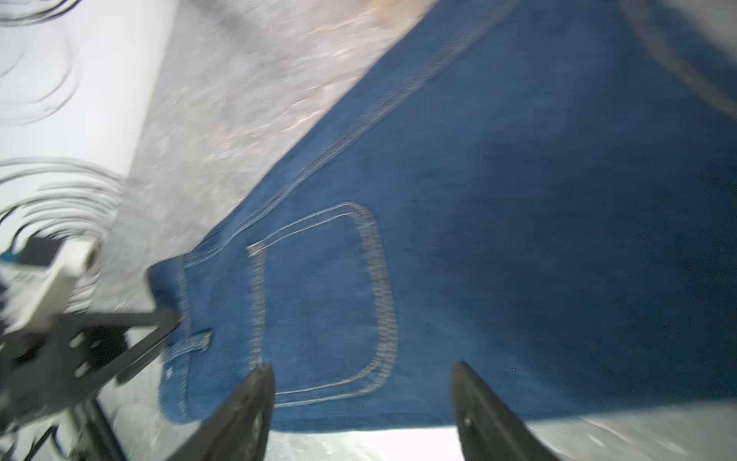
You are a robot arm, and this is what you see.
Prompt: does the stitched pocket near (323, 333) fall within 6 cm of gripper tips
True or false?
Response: False

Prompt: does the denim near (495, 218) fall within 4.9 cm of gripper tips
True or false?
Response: False

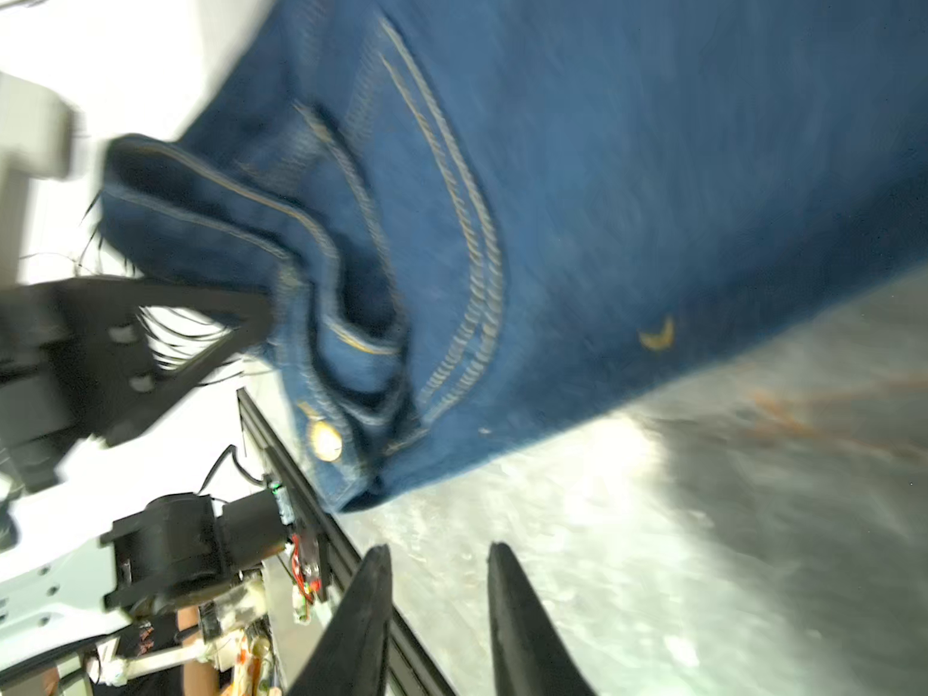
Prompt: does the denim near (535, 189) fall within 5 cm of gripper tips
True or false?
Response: False

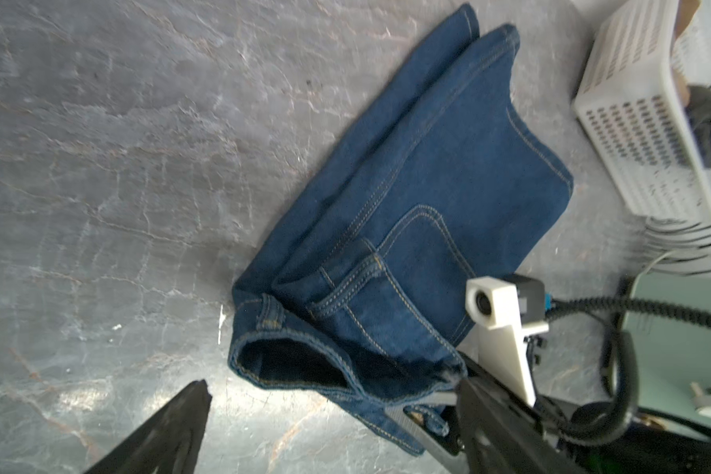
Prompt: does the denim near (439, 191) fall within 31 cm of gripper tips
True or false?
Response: True

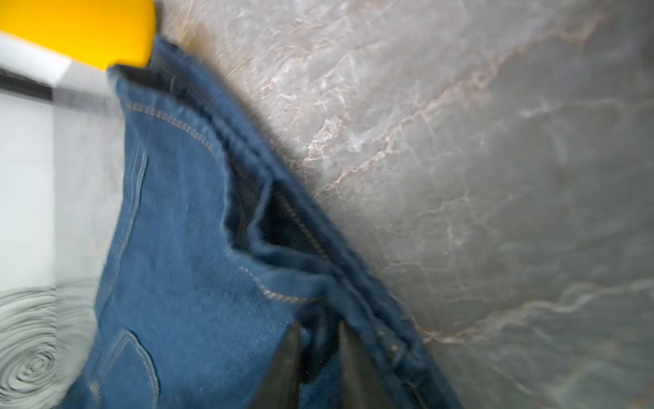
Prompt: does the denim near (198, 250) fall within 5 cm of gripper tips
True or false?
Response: False

